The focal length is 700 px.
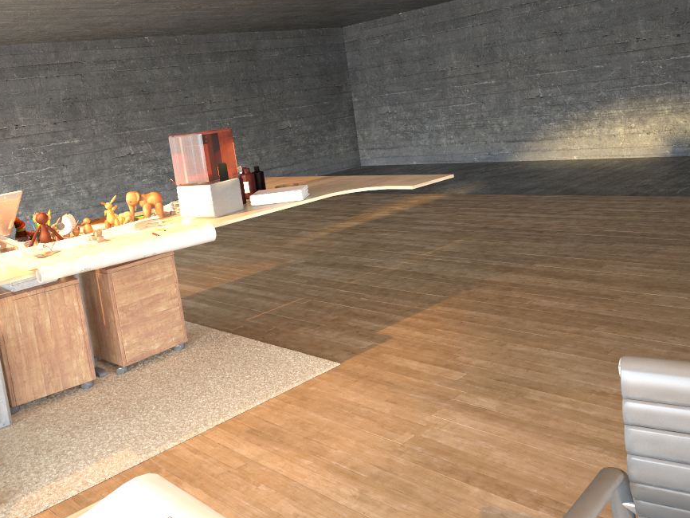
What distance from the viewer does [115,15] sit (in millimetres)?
7546

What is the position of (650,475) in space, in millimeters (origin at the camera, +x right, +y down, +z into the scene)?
(431, 302, 1051)

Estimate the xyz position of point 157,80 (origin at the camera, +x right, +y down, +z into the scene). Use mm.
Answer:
(-2784, -2631, 10128)

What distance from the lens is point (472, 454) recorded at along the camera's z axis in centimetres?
254

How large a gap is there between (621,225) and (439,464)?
3610 millimetres

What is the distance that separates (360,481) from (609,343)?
58.4 inches

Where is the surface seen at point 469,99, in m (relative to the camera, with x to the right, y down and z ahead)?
(1.99, -2.54, 11.07)

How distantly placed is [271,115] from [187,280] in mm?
6529

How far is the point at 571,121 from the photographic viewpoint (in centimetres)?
996

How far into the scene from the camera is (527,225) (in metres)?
5.92

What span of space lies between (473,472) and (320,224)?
16.4 ft

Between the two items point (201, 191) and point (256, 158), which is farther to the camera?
point (256, 158)

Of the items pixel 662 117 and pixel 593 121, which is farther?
pixel 593 121

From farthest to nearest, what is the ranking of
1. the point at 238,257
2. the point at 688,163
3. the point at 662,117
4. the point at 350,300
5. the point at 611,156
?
the point at 611,156
the point at 662,117
the point at 688,163
the point at 238,257
the point at 350,300

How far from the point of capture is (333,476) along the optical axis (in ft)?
8.28

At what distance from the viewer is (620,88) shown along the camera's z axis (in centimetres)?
933

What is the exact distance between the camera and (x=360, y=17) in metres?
11.3

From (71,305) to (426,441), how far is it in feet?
6.16

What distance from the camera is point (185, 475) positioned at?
265 centimetres

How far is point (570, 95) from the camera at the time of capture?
32.3 ft

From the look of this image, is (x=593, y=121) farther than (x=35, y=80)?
Yes

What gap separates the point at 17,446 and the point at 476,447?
1.92 meters

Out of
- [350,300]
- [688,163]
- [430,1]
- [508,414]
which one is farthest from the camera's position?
[430,1]
